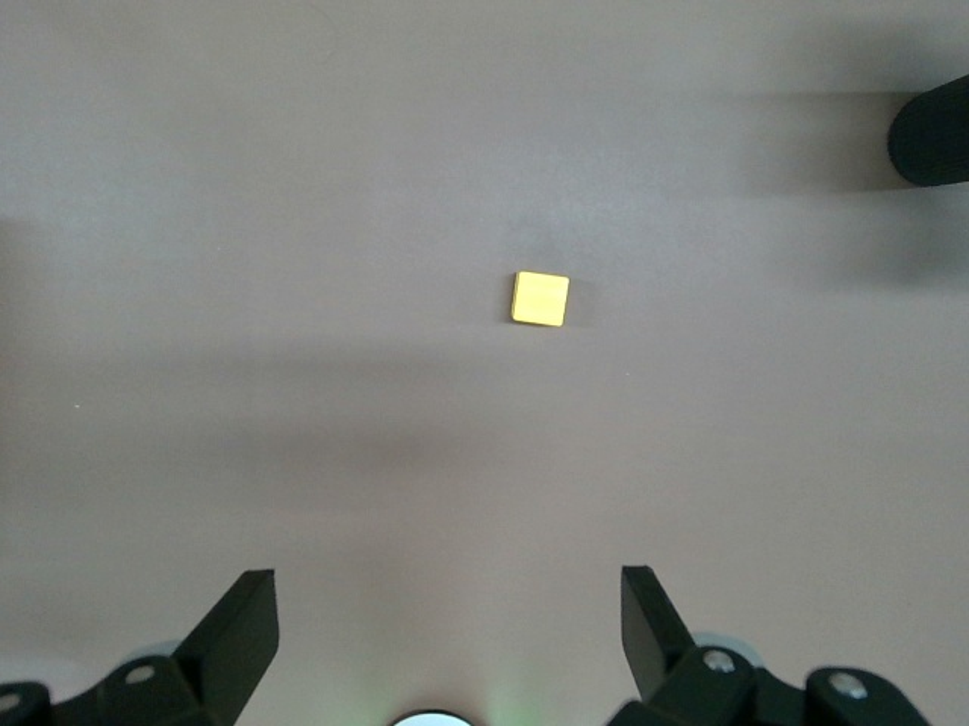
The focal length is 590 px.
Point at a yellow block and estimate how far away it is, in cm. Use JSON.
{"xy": [539, 294], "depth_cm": 58.8}
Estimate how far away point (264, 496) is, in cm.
66.9
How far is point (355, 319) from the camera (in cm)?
63.6
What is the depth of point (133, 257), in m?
0.624
